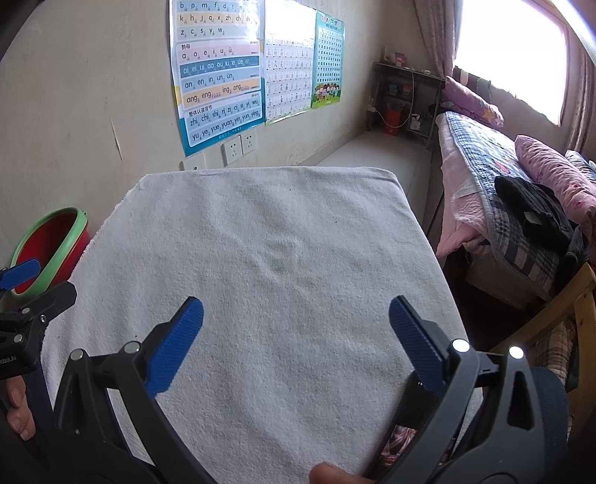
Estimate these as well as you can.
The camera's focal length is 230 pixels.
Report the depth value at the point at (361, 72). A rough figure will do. 145cm
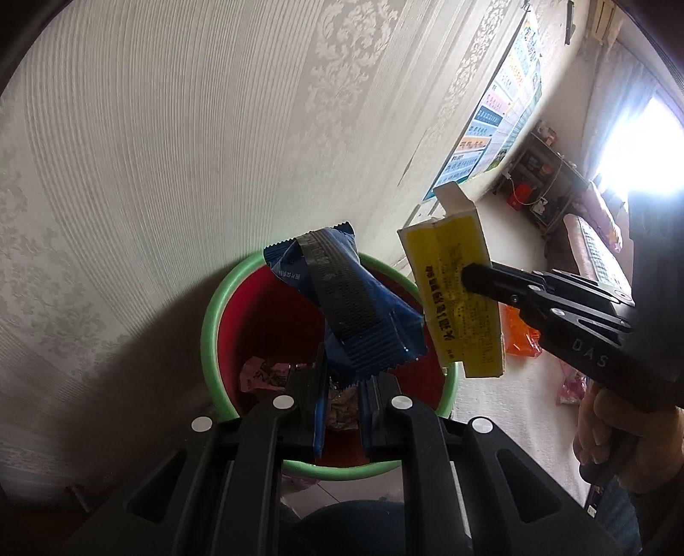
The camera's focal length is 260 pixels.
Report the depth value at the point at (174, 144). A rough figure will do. 11cm
